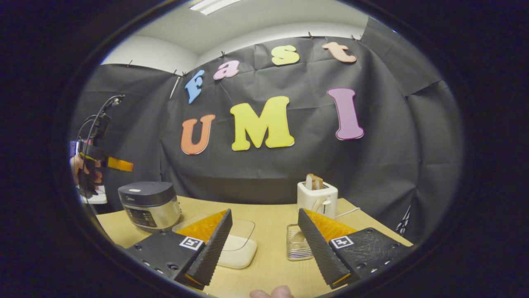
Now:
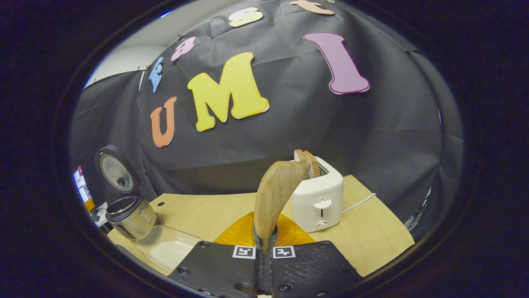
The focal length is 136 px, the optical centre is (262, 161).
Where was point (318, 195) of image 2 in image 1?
[323, 198]
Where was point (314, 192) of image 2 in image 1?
[321, 195]
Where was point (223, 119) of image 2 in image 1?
[257, 145]
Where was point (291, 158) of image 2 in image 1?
[304, 179]
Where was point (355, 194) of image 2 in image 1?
[344, 207]
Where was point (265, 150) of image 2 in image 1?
[285, 173]
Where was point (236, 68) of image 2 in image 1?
[275, 109]
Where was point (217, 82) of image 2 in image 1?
[258, 115]
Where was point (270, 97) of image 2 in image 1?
[296, 136]
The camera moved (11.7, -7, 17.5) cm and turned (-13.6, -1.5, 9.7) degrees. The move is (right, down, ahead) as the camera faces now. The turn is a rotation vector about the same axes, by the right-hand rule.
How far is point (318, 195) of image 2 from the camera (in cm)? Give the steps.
In image 1: (323, 198)
Lens distortion: too large to triangulate
Depth ~ 23.3 cm
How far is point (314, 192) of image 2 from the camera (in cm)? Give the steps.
In image 1: (321, 195)
Lens distortion: too large to triangulate
Depth ~ 23.2 cm
